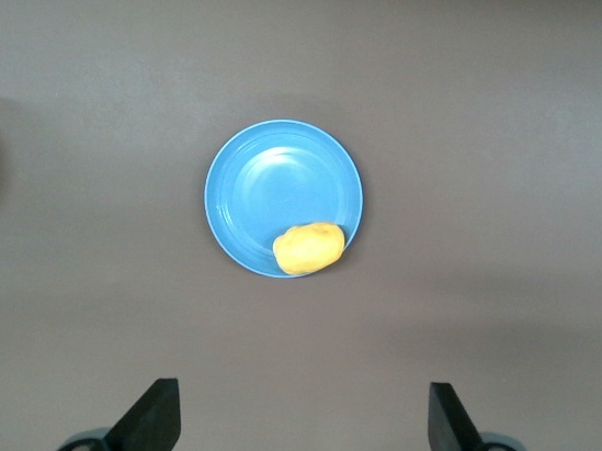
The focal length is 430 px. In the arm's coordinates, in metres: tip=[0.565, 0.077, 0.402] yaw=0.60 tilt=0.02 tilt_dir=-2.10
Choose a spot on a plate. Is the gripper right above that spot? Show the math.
Plate: at (283, 173)
Going straight down, the gripper lands at: (328, 248)
Gap right in the image: about -0.059 m
Gap up in the image: about 0.091 m
Image right, in the arm's axes = (cos(yaw), sin(yaw)) = (cos(0.60), sin(0.60)) = (0.825, 0.565)
Image up, in the arm's axes = (-sin(yaw), cos(yaw)) = (-0.565, 0.825)
Move = gap right * image right + gap up * image up = -0.059 * (0.825, 0.565) + 0.091 * (-0.565, 0.825) = (-0.100, 0.042) m
Goal = tip + move = (0.565, 0.077) + (-0.100, 0.042) = (0.465, 0.119) m
Length of the move = sqrt((-0.100)^2 + 0.042^2) = 0.108 m
Lined up (within 0.02 m)? 0.108 >= 0.02, so no
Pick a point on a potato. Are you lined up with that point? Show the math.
Potato: at (309, 247)
Going straight down, the gripper lands at: (328, 248)
Gap right in the image: about -0.023 m
Gap up in the image: about 0.002 m
Image right, in the arm's axes = (cos(yaw), sin(yaw)) = (cos(0.60), sin(0.60)) = (0.825, 0.565)
Image up, in the arm's axes = (-sin(yaw), cos(yaw)) = (-0.565, 0.825)
Move = gap right * image right + gap up * image up = -0.023 * (0.825, 0.565) + 0.002 * (-0.565, 0.825) = (-0.020, -0.011) m
Goal = tip + move = (0.565, 0.077) + (-0.020, -0.011) = (0.545, 0.066) m
Length of the move = sqrt((-0.020)^2 + (-0.011)^2) = 0.023 m
Lined up (within 0.02 m)? 0.023 >= 0.02, so no
